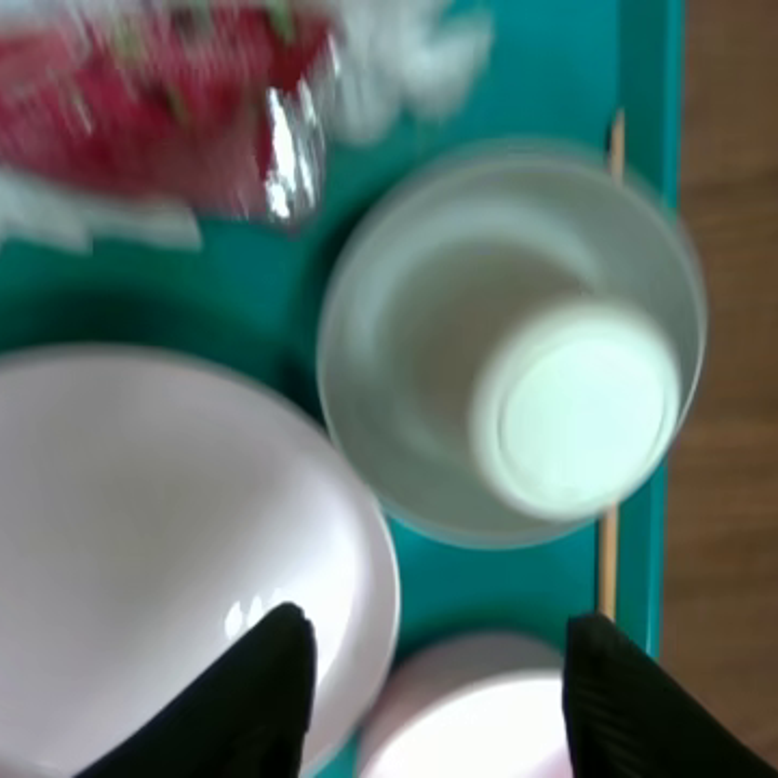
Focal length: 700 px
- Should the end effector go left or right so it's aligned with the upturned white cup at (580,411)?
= right
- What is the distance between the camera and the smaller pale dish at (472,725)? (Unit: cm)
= 25.2
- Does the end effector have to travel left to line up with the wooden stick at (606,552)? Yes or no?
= No
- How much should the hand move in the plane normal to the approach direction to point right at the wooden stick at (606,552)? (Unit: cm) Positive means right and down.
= [+6.8, +11.3]
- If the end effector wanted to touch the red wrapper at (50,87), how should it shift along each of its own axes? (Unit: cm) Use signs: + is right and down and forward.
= [-9.9, -6.4, +12.3]
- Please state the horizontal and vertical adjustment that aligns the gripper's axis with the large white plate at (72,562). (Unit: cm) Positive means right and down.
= [-12.5, +8.5]
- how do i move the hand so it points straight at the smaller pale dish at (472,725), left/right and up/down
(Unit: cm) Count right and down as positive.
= [+1.2, +14.6]
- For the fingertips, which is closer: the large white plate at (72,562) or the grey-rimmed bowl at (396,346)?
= grey-rimmed bowl
